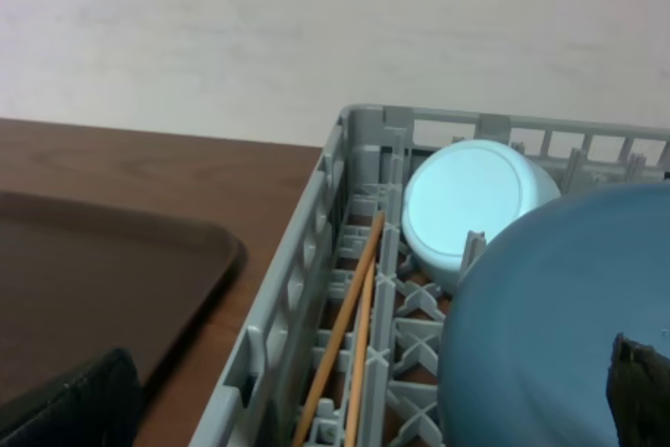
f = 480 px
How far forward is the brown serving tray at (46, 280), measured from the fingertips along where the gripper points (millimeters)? 241 mm
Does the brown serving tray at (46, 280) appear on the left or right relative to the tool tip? left
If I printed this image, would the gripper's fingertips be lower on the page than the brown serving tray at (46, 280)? yes
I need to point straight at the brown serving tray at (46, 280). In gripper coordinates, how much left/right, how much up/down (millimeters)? 250 mm left, 132 mm down
